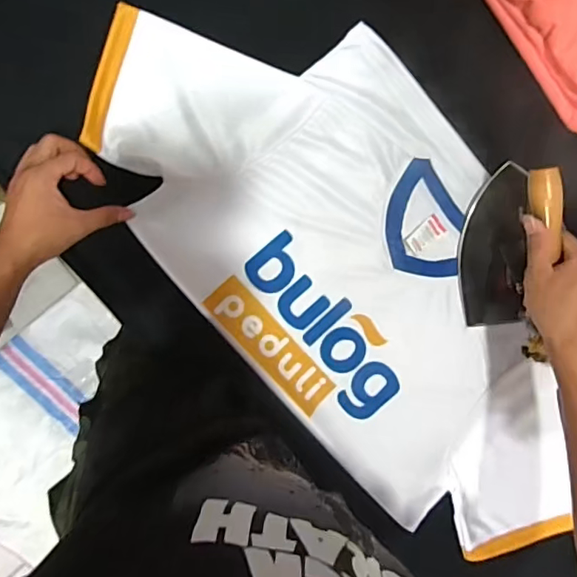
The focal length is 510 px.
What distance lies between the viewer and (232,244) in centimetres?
59.7

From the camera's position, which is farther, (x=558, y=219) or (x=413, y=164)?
(x=413, y=164)

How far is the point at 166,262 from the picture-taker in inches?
23.11

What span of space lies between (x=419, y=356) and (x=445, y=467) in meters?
0.140

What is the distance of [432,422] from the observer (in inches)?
25.57

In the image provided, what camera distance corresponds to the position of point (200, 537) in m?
0.285

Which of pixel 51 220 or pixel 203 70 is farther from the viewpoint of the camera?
pixel 203 70

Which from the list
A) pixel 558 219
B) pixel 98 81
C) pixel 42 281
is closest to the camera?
pixel 558 219

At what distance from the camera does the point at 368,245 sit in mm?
613

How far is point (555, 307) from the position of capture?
0.483 m

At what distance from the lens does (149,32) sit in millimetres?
549

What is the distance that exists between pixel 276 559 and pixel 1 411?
51.07 inches

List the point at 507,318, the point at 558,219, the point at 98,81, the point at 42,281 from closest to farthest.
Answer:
the point at 558,219 → the point at 98,81 → the point at 507,318 → the point at 42,281

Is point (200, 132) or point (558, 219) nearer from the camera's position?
point (558, 219)

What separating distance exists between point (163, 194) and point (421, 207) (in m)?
0.307

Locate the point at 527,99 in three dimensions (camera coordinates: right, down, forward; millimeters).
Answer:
(309, -245, 619)

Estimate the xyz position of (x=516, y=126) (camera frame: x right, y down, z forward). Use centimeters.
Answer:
(29.6, -21.0, 62.4)

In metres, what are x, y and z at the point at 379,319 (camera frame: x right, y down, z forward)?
(0.113, 0.037, 0.630)

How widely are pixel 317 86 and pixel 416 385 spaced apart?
38.7 cm

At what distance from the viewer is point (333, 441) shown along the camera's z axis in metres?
0.633

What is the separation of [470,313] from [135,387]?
1.355 feet

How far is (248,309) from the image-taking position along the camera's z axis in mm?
609

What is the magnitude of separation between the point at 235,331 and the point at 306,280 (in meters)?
0.103
